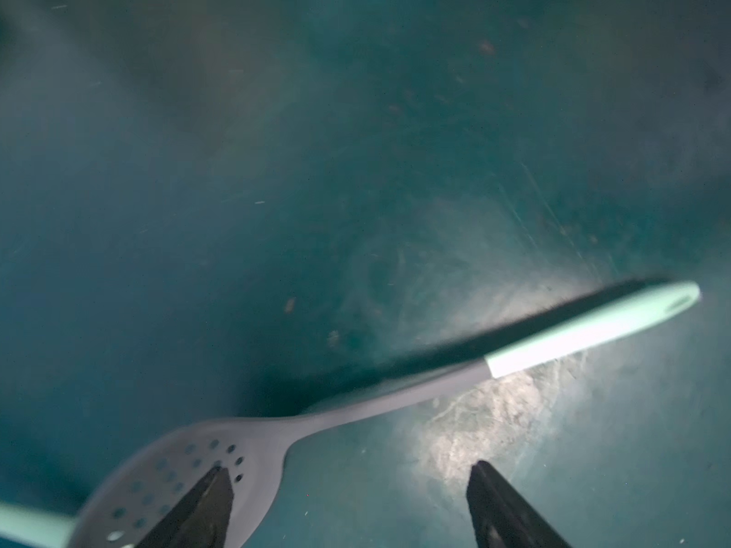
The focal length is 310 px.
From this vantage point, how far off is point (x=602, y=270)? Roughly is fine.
17 centimetres
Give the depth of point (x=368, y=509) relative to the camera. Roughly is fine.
18 centimetres
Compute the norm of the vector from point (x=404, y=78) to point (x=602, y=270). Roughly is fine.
14 centimetres
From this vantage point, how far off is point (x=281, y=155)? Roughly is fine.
18 centimetres
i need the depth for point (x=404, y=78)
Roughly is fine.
18 centimetres
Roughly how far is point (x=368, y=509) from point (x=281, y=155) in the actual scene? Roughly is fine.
20 centimetres
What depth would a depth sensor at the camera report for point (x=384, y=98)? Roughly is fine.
18 centimetres
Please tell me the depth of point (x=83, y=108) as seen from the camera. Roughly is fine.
19 centimetres
